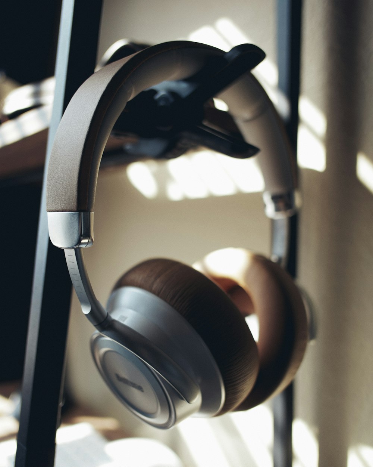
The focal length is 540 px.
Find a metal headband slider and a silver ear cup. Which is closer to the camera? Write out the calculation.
Metal headband slider: at (71, 229), depth ≈ 25.0 cm
Silver ear cup: at (143, 376), depth ≈ 29.2 cm
Compare the depths: 25.0 < 29.2
Answer: metal headband slider
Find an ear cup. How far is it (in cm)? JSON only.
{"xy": [268, 311], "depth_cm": 33.4}
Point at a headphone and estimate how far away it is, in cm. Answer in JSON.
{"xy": [167, 299], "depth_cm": 29.0}
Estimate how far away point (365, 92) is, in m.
0.391
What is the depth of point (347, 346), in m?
0.405
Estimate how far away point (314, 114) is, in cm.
42.5
